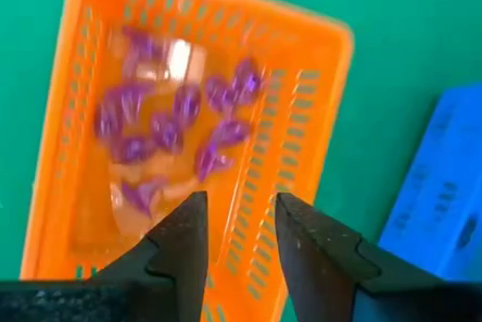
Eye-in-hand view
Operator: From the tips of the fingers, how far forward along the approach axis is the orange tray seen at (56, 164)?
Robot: 22 mm.
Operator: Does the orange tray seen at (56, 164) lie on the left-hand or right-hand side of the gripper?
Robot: Left.
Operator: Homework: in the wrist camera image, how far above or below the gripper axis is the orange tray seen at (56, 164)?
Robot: 5 mm up.
